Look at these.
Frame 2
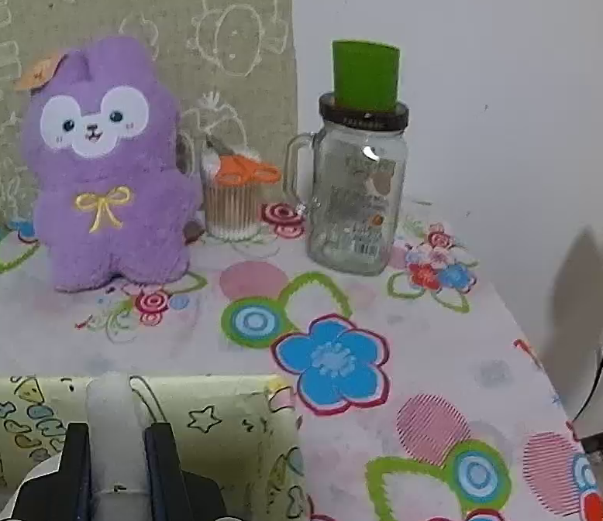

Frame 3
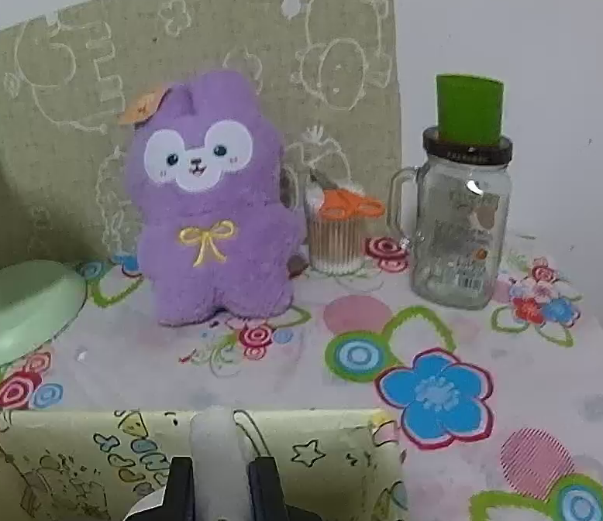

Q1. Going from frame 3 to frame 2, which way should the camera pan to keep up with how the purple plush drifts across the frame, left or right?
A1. left

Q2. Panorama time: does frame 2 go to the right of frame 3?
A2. yes

